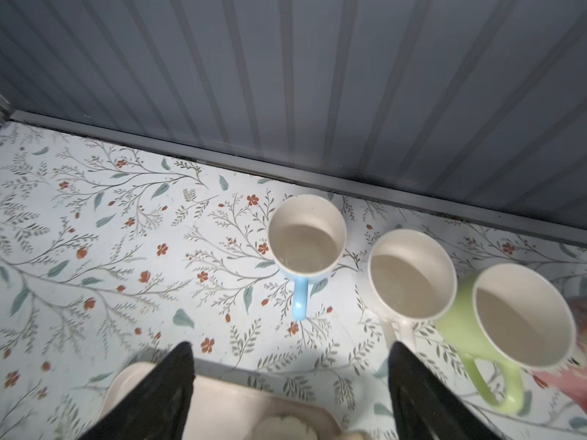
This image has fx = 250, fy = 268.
Straight-line distance, gripper fingertips to the green mug near (455, 316), in centimetres? Round it.
Answer: 23 cm
Along the approach direction, how far must the gripper still advance to reach the teapot near (284, 423), in centimetres? Round it.
Answer: 7 cm
The tray near (220, 403) — how much sideways and how much up or down to line up, in centimetres? Round it.
Answer: 8 cm to the left, then 21 cm down
